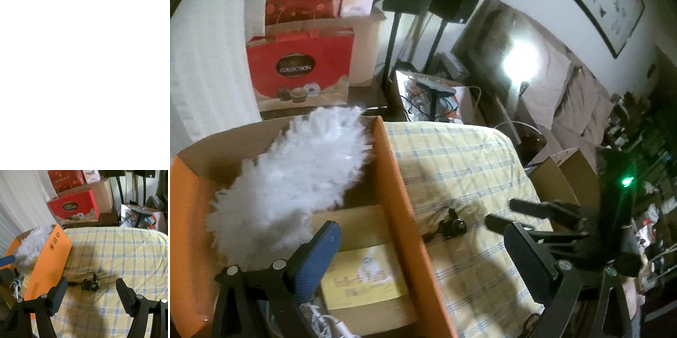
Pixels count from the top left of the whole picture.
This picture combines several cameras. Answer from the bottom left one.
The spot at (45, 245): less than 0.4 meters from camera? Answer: Yes
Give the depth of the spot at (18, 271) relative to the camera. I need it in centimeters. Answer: The camera is separated from the spot at (18, 271) by 24.4 centimeters.
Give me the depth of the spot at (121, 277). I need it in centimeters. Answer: The camera sees the spot at (121, 277) at a depth of 19.0 centimeters.
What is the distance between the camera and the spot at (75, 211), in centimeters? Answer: The estimated depth of the spot at (75, 211) from the camera is 57.4 centimeters.
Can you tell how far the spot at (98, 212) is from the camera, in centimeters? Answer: The camera sees the spot at (98, 212) at a depth of 62.3 centimeters.
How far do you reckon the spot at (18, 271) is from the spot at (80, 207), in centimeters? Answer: The distance from the spot at (18, 271) to the spot at (80, 207) is 51.2 centimeters.
